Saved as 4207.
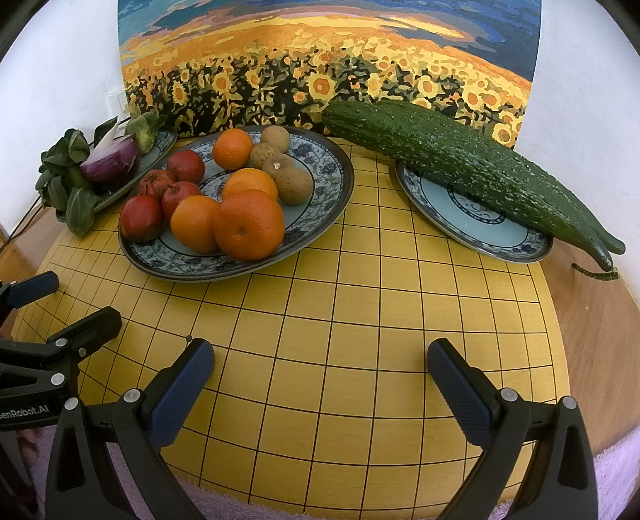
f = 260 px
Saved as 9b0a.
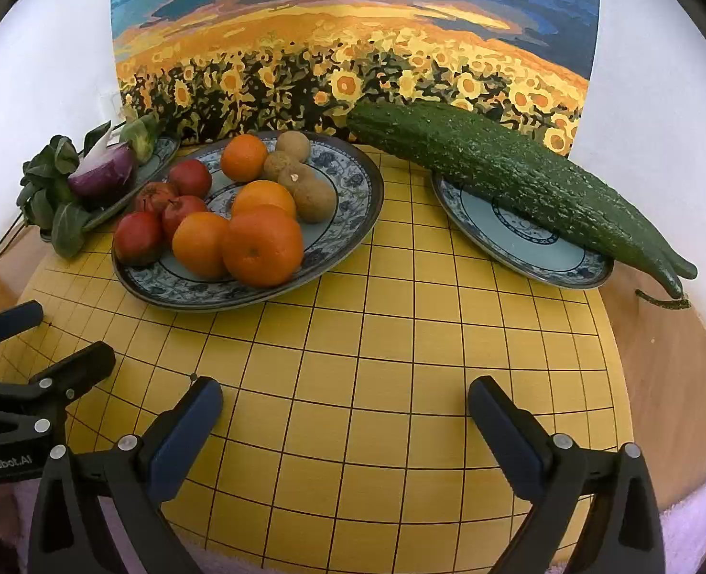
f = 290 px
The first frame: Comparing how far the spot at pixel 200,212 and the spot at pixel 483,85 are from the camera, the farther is the spot at pixel 483,85.
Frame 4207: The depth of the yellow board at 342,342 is 12 cm.
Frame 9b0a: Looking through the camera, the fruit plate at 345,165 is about 19 cm away.
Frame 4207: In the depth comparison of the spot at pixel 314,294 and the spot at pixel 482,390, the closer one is the spot at pixel 482,390.
